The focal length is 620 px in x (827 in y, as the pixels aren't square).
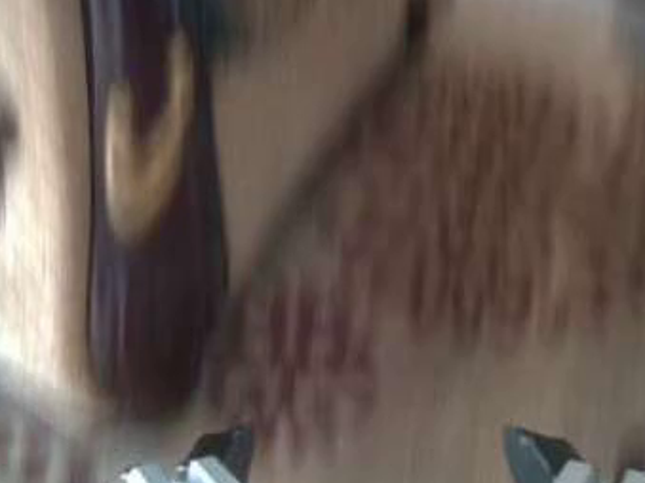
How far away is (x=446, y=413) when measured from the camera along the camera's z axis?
2.304ft

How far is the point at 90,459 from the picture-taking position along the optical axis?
66.1 cm

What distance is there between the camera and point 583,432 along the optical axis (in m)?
0.69

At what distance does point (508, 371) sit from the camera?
74.1 centimetres

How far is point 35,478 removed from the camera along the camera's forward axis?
0.64 metres

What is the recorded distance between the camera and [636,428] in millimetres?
686

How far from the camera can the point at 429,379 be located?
0.73 metres

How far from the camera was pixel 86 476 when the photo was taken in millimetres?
648
